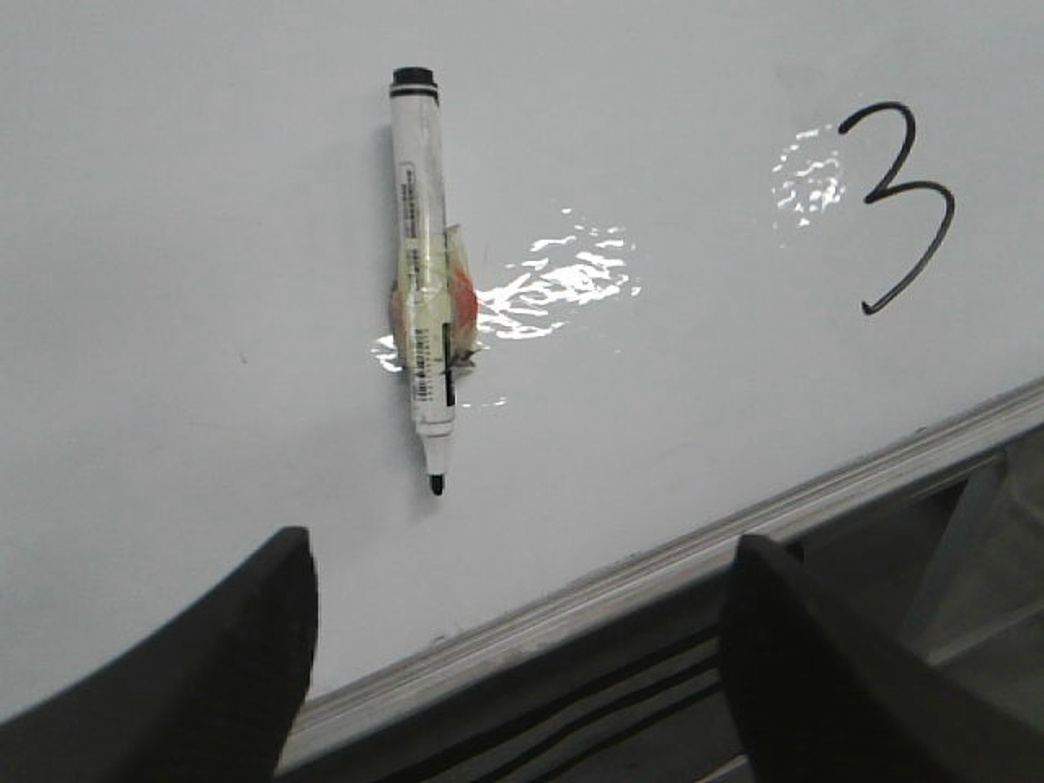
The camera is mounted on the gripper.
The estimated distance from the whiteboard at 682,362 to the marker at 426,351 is four inches.
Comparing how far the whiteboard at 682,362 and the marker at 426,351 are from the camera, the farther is the whiteboard.
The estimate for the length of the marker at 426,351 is five inches.
